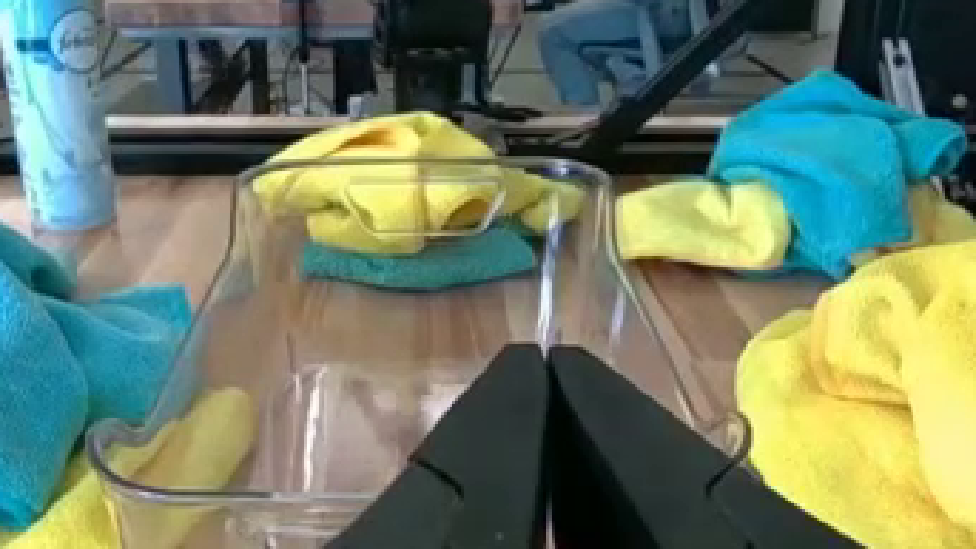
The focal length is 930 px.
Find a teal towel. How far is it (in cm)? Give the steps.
Pixel: (459, 263)
Endpoints: (306, 273), (532, 252)
Size in the image = √((532 - 306)² + (273 - 252)²) = 227 px
Physical size ≈ 14.1 cm
Distance from the camera = focal length · physical size / size in the image = 930 · 14.1 / 227 = 57.8 cm
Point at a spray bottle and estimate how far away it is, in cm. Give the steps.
Pixel: (44, 15)
Endpoints: (1, 49), (94, 36)
Size in the image = √((94 - 1)² + (49 - 36)²) = 94 px
Physical size ≈ 5.7 cm
Distance from the camera = focal length · physical size / size in the image = 930 · 5.7 / 94 = 56.4 cm
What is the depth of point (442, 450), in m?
0.08
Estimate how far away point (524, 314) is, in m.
0.52
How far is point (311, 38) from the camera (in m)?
1.83
